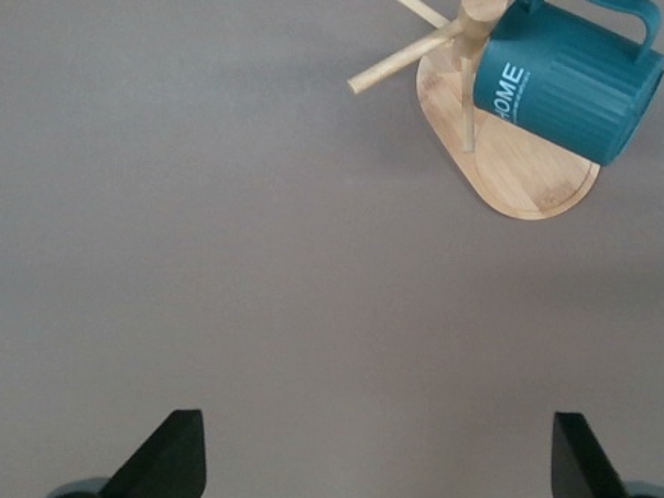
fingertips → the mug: 260 millimetres
